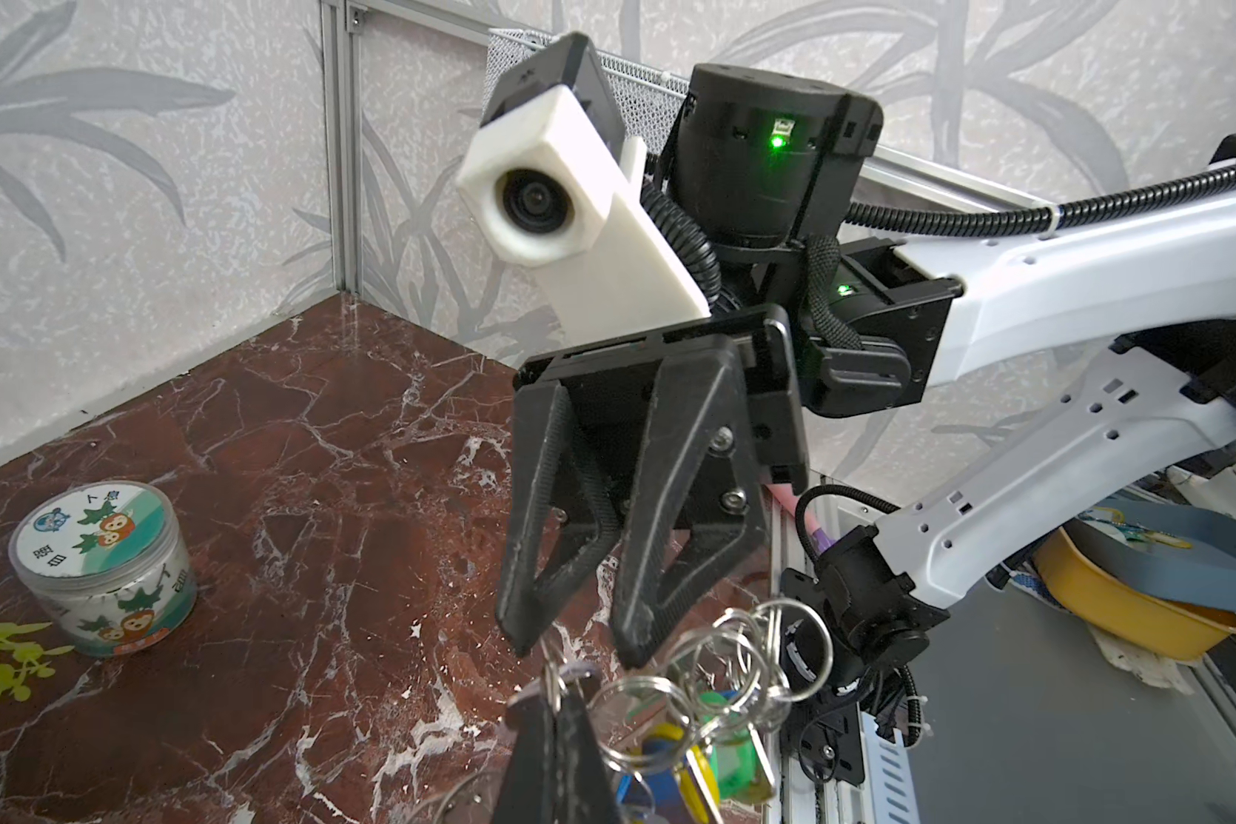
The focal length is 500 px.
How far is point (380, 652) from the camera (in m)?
0.41
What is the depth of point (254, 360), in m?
0.62
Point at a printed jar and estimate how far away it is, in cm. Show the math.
Location: (98, 547)
Endpoints: (75, 488), (134, 651)
Apparent size = √((134 - 75)² + (651 - 488)²) = 173 px
Real size ≈ 11.5 cm
Distance = focal length × real size / apparent size = 500 × 11.5 / 173 = 33.2 cm
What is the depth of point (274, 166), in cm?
64.4
